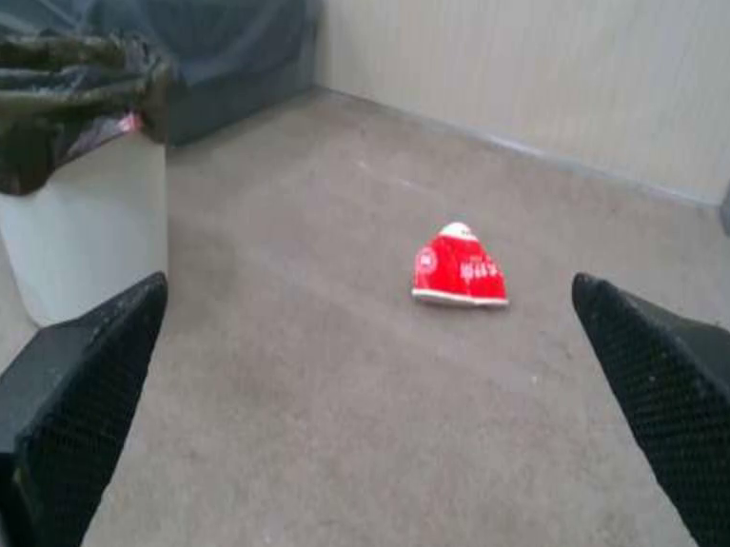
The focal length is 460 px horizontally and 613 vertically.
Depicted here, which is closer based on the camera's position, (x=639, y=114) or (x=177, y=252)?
(x=177, y=252)

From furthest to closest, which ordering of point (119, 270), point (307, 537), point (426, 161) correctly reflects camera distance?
point (426, 161), point (119, 270), point (307, 537)

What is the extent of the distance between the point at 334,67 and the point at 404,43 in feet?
0.862

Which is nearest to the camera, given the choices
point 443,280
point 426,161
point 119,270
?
point 119,270

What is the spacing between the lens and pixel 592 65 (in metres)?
1.305

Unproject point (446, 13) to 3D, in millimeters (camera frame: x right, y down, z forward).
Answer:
(242, -585, 1417)

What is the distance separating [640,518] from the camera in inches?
19.84

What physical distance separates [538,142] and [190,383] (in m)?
1.209

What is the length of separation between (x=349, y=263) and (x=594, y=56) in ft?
2.988

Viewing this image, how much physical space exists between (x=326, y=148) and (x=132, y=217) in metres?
0.708

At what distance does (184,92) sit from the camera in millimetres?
1094

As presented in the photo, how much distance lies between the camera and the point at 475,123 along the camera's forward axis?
1488 mm

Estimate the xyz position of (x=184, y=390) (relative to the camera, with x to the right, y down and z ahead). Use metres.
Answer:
(-0.214, 0.103, 0.533)

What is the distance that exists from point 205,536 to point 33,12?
1005mm

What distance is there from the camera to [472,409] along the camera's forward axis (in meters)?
0.582

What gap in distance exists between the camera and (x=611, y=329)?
0.111 metres

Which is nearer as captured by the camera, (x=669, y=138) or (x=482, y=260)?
(x=482, y=260)

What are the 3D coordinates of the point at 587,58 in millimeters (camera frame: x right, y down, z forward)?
(600, -438, 1305)

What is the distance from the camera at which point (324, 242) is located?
0.858 m

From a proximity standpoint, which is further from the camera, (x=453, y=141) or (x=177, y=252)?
(x=453, y=141)

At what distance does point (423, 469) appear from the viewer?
504 millimetres

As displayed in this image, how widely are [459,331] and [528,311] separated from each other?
0.146 m

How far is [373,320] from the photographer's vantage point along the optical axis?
0.691 m
